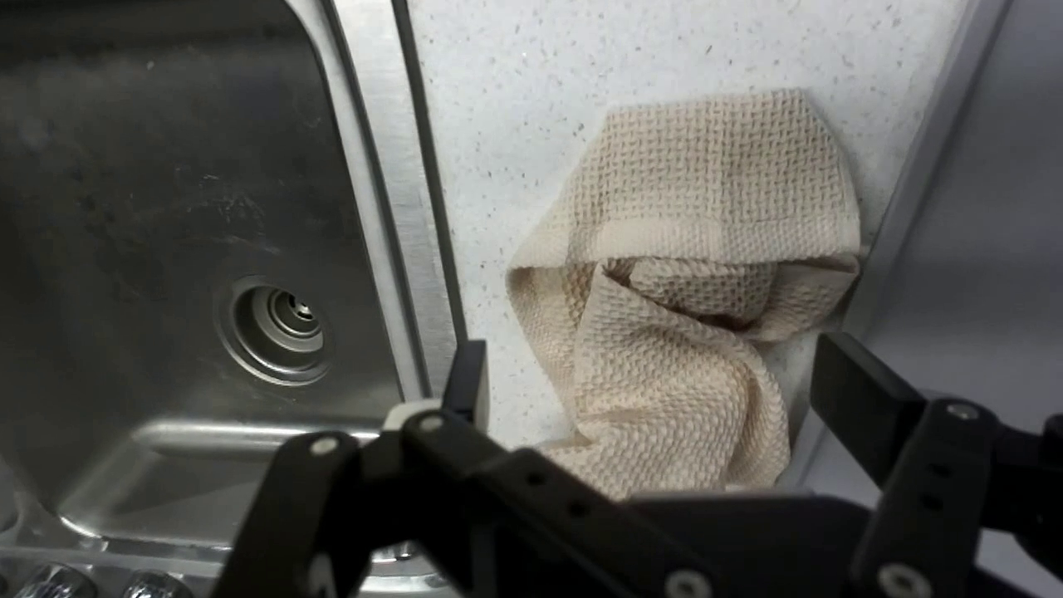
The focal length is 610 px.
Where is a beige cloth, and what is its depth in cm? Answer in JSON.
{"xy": [684, 260], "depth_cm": 26.5}
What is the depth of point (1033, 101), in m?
0.25
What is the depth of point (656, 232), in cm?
26.7
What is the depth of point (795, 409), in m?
0.33
